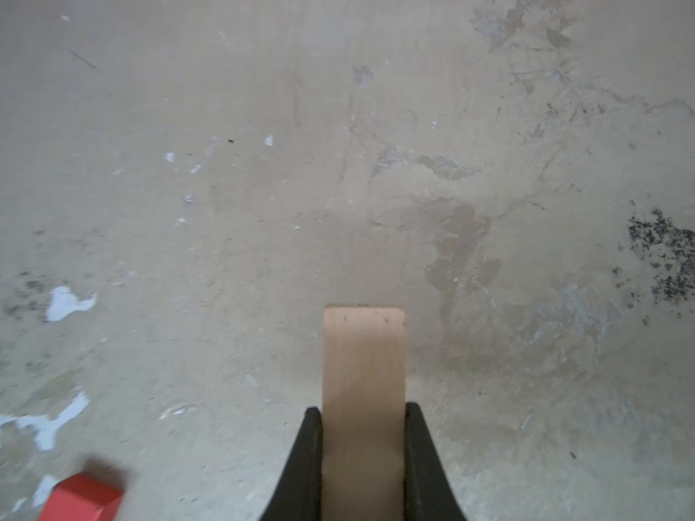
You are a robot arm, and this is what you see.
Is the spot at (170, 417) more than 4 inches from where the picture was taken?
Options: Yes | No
Yes
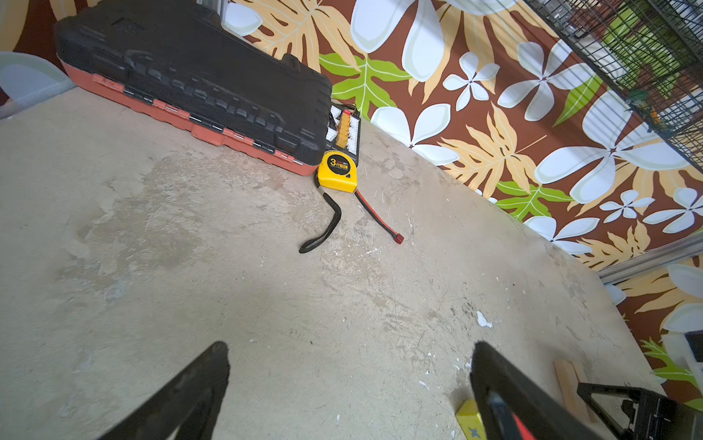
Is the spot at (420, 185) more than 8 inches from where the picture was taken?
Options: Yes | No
Yes
